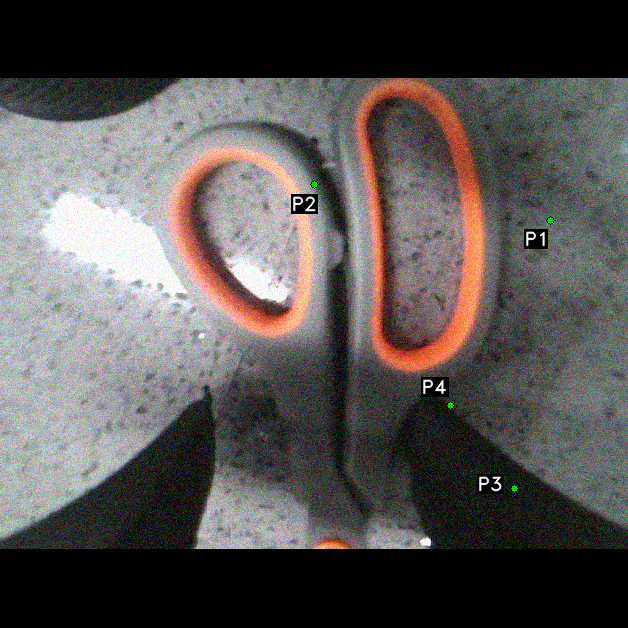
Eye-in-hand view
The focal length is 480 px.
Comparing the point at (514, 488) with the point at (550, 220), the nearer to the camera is the point at (514, 488).
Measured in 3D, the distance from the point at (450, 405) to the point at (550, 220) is 4.8 centimetres.
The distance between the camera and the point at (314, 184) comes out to 10.2 centimetres.
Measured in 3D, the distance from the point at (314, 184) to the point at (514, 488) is 6.7 centimetres.
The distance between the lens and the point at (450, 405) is 11.8 centimetres.
